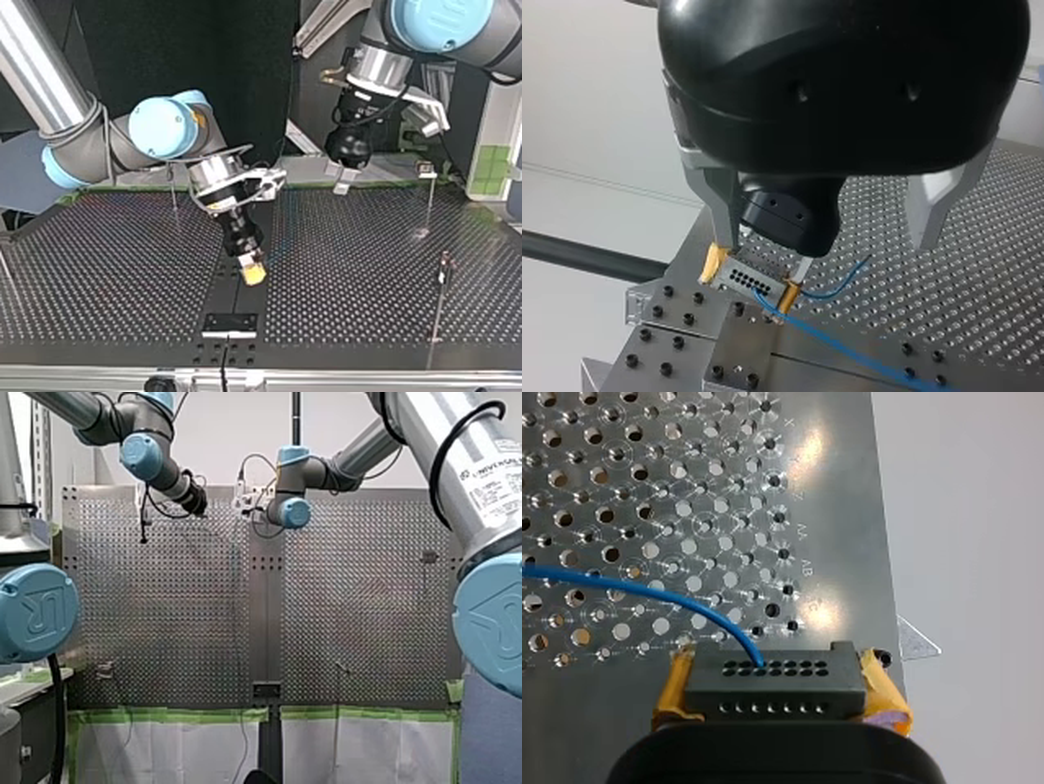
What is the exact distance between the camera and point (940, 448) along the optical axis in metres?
0.309

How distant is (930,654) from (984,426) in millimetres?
146

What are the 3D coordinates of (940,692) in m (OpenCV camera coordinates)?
(0.099, 0.065, 0.311)

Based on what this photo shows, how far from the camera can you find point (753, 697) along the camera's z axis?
10.8 cm

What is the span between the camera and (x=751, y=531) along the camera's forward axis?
266mm

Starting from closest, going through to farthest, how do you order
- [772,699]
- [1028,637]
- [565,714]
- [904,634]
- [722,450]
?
[772,699] → [565,714] → [722,450] → [904,634] → [1028,637]

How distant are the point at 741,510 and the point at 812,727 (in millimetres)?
194

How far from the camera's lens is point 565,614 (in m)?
0.244

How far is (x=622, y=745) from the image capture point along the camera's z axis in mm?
249

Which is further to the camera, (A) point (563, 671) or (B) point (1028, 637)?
(B) point (1028, 637)

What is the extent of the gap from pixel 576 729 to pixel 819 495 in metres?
0.178

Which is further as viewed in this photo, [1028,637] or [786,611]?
[1028,637]

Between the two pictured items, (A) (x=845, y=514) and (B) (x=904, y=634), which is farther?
(B) (x=904, y=634)

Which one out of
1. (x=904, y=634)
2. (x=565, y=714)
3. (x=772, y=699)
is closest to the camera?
(x=772, y=699)

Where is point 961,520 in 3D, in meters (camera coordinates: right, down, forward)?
(0.112, -0.042, 0.314)

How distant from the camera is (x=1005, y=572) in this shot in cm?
32.3

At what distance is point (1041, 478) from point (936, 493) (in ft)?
0.249

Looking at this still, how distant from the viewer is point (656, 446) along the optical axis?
0.842 feet

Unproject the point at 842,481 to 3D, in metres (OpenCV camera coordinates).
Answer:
(0.033, -0.060, 0.279)

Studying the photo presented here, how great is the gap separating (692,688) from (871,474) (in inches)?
8.12

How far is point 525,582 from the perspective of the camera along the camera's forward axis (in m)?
0.240

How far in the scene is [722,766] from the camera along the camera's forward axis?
0.252ft
